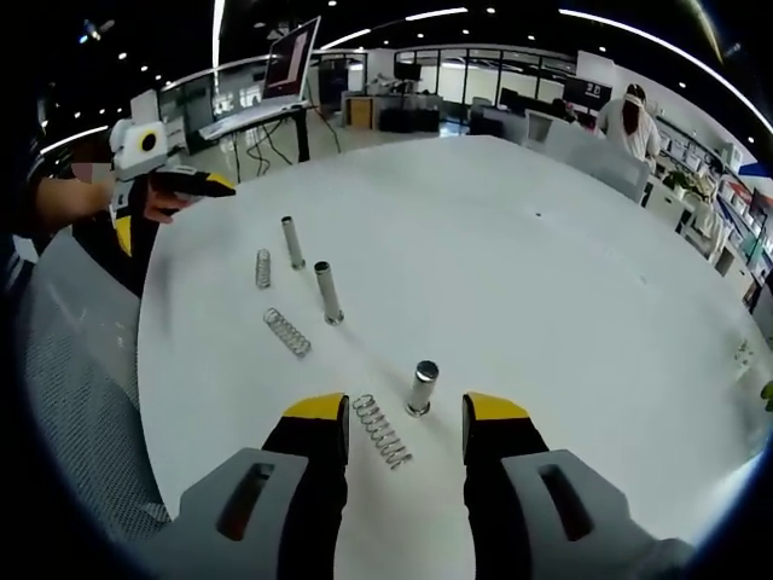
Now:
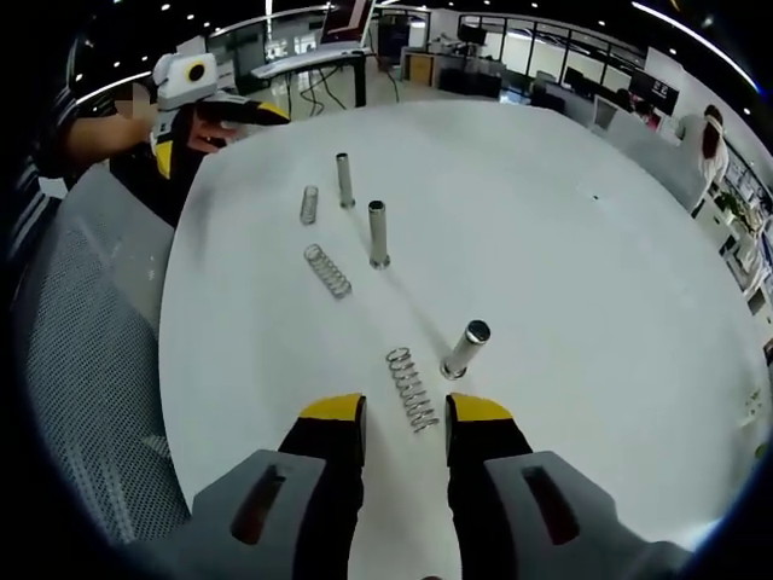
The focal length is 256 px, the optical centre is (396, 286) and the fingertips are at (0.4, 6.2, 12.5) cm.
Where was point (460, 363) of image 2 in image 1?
[423, 399]
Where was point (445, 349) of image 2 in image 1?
[405, 391]
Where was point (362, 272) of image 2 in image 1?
[319, 330]
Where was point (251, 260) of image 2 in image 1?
[215, 328]
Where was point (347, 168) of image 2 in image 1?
[293, 231]
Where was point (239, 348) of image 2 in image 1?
[216, 412]
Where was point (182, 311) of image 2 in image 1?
[158, 380]
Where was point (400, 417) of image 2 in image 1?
[375, 456]
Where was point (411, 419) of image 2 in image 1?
[385, 458]
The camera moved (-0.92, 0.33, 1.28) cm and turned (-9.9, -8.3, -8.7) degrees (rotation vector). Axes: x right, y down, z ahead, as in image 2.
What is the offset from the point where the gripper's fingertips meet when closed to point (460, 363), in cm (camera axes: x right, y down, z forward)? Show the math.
Same point in image 1: (423, 399)
Lens distortion: too large to triangulate
Depth by eye ≈ 13.2 cm
Right of the camera ≈ 3.5 cm
Down from the camera ≈ 4.2 cm
From the fingertips = (right, down, depth) - fingertips = (3.5, 4.2, 13.2) - (0.4, 6.2, 12.5) = (3.1, -2.0, 0.7) cm
Between the fingers? no
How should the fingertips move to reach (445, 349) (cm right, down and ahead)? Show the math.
Same point in image 1: (405, 391)
Lens distortion: too large to triangulate
Depth by eye ≈ 16.2 cm
Right of the camera ≈ 3.2 cm
Down from the camera ≈ 4.2 cm
From the fingertips = (right, down, depth) - fingertips = (3.2, 4.2, 16.2) - (0.4, 6.2, 12.5) = (2.8, -2.0, 3.7) cm
Between the fingers? no
